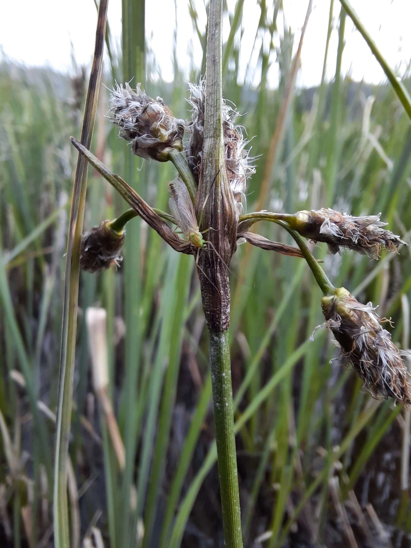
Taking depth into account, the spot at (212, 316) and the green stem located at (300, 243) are 1.6 centimetres apart.
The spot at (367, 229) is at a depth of 7.1 centimetres.
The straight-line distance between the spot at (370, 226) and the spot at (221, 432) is 3.5 centimetres.
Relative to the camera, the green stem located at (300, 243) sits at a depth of 7.2 centimetres.
